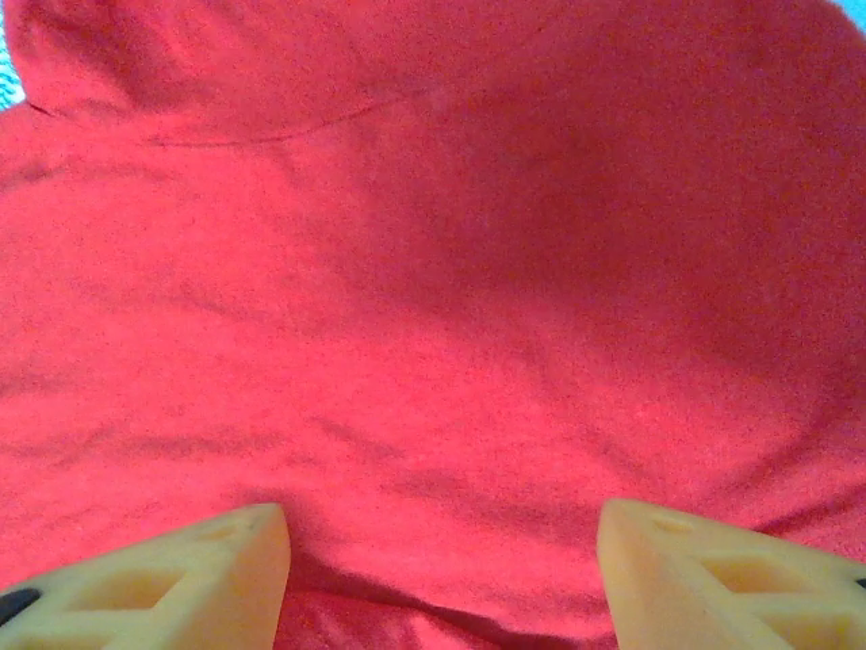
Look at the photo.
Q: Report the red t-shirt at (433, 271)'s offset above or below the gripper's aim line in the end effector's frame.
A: 21 millimetres up
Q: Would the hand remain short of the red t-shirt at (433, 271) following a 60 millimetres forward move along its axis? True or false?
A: true
